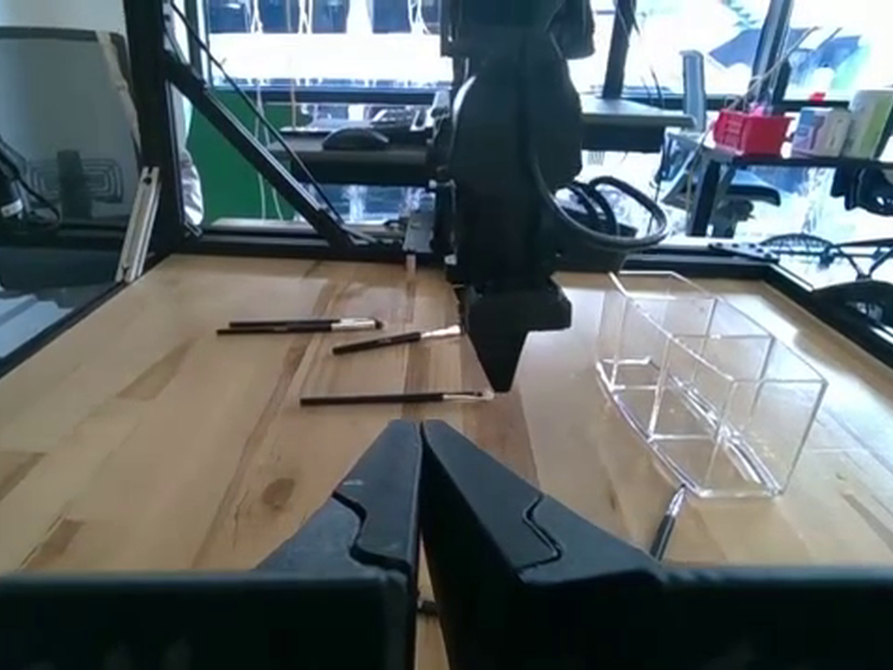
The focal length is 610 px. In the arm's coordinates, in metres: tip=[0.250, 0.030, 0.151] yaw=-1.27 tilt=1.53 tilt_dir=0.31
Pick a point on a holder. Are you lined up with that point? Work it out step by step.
Holder: at (714, 390)
Going straight down, the gripper lands: below the picture
Error right in the picture ≈ 0.251 m
Error up in the picture ≈ 0.321 m
Picture right, in the arm's axes = (cos(yaw), sin(yaw)) = (cos(-1.27), sin(-1.27)) = (0.296, -0.955)
Picture up, in the arm's axes = (-sin(yaw), cos(yaw)) = (0.955, 0.296)
Move = error right * picture right + error up * picture up = 0.251 * (0.296, -0.955) + 0.321 * (0.955, 0.296) = (0.381, -0.145) m
Goal = tip + move = (0.250, 0.030) + (0.381, -0.145) = (0.631, -0.115) m
Distance to move = sqrt(0.381^2 + (-0.145)^2) = 0.408 m
Lined up (within 0.02 m)? 0.408 >= 0.02, so no
